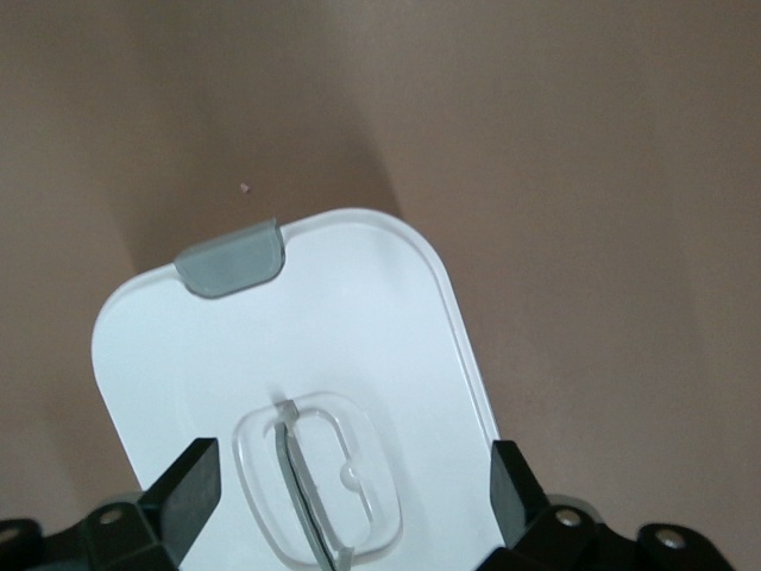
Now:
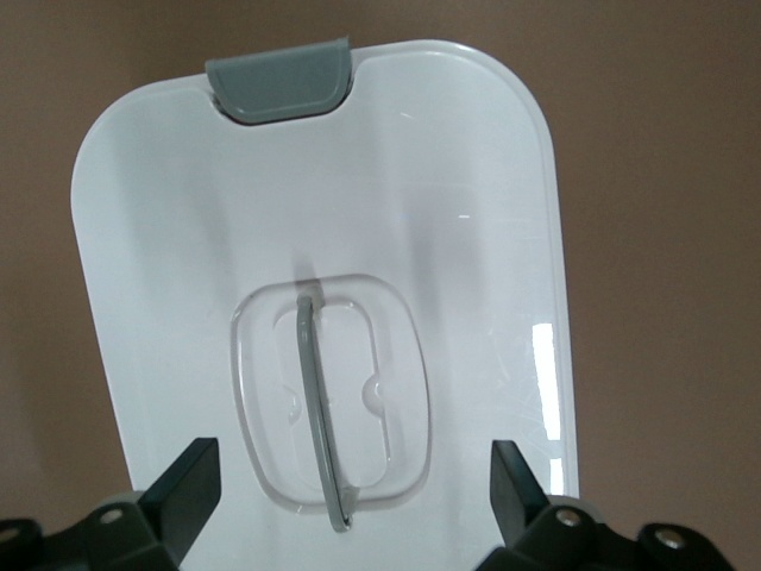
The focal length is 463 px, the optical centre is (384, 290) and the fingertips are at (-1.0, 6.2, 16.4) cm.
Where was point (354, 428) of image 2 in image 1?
[339, 503]
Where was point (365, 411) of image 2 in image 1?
[345, 489]
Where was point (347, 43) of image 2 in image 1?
[275, 222]
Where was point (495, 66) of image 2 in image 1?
[394, 222]
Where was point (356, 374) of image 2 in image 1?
[332, 463]
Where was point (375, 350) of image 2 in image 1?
[343, 443]
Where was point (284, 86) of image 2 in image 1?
[234, 267]
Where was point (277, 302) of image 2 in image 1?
[263, 421]
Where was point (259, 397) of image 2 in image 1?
[264, 491]
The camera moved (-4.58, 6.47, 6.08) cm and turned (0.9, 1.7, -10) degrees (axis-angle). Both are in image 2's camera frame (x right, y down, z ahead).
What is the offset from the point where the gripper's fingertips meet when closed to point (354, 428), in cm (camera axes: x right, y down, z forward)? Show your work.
Match in image 1: (339, 503)
Lens distortion: small
Corrected for the turn = (339, 503) rotated by (-0.9, -1.7, 10) degrees = (287, 500)
Disparity in y = 500 - 428 = 72 px
Pixels from centre = 500 - 290 = 210 px
Depth = (focal length · move down - pixels from centre · move ahead) / disparity = (463 · 6.47 - 210 · 6.08) / 72 = (2995.61 - 1276.8) / 72 = 1718.81 / 72 = 23.9 cm
Right of the camera = (x - centre x) · depth / focal length = (354 - 384) · 23.9 / 463 = -1.5 cm
Down from the camera = (y - centre y) · depth / focal length = (428 - 290) · 23.9 / 463 = 7.1 cm
From the fingertips = (right, down, depth) - fingertips = (-1.5, 7.1, 23.9) - (-1.0, 6.2, 16.4) = (-0.5, 0.9, 7.5) cm
Between the fingers? no
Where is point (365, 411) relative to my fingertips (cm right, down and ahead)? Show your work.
Match in image 1: (345, 489)
Lens distortion: small
Corrected for the turn = (345, 489) rotated by (-0.9, -1.7, 10) degrees = (296, 487)
Disparity in y = 487 - 411 = 76 px
Pixels from centre = 487 - 290 = 197 px
Depth = (focal length · move down - pixels from centre · move ahead) / disparity = (463 · 6.47 - 197 · 6.08) / 76 = (2995.61 - 1197.76) / 76 = 1797.85 / 76 = 23.7 cm
Right of the camera = (x - centre x) · depth / focal length = (365 - 384) · 23.7 / 463 = -1.0 cm
Down from the camera = (y - centre y) · depth / focal length = (411 - 290) · 23.7 / 463 = 6.2 cm
From the fingertips = (right, down, depth) - fingertips = (-1.0, 6.2, 23.7) - (-1.0, 6.2, 16.4) = (0.0, 0.0, 7.3) cm
Between the fingers? no
